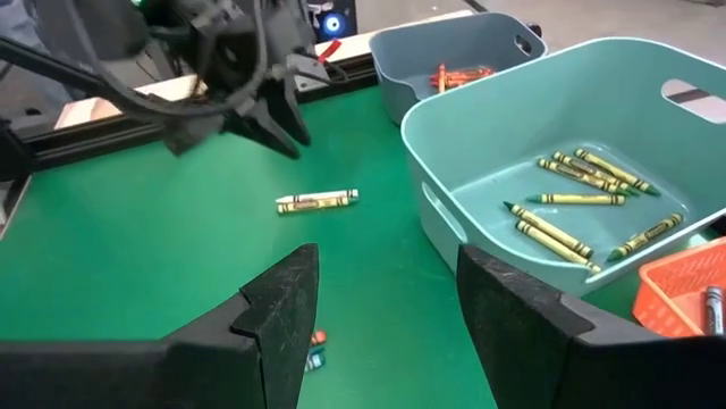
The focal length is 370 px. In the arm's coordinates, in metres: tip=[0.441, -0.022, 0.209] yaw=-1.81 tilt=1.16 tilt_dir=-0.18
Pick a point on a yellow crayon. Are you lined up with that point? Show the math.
Yellow crayon: at (525, 227)
Spot straight below the gripper: below the picture
Error right in the picture: about 0.122 m
Error up in the picture: about 0.169 m
Picture right, in the arm's axes = (cos(yaw), sin(yaw)) = (cos(-1.81), sin(-1.81)) = (-0.237, -0.972)
Picture up, in the arm's axes = (-sin(yaw), cos(yaw)) = (0.972, -0.237)
Move = error right * picture right + error up * picture up = 0.122 * (-0.237, -0.972) + 0.169 * (0.972, -0.237) = (0.135, -0.159) m
New position = tip + move = (0.441, -0.022) + (0.135, -0.159) = (0.576, -0.181) m
Distance to move = sqrt(0.135^2 + (-0.159)^2) = 0.209 m
Lined up (within 0.02 m)? 0.209 >= 0.02, so no
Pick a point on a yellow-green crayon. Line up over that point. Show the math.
Yellow-green crayon: at (666, 223)
Spot straight below the gripper: below the picture
Error right in the picture: about 0.249 m
Error up in the picture: about 0.164 m
Picture right, in the arm's axes = (cos(yaw), sin(yaw)) = (cos(-1.81), sin(-1.81)) = (-0.237, -0.972)
Picture up, in the arm's axes = (-sin(yaw), cos(yaw)) = (0.972, -0.237)
Move = error right * picture right + error up * picture up = 0.249 * (-0.237, -0.972) + 0.164 * (0.972, -0.237) = (0.100, -0.281) m
New position = tip + move = (0.441, -0.022) + (0.100, -0.281) = (0.541, -0.303) m
Distance to move = sqrt(0.100^2 + (-0.281)^2) = 0.298 m
Lined up to begin with (within 0.02 m)? 0.298 >= 0.02, so no
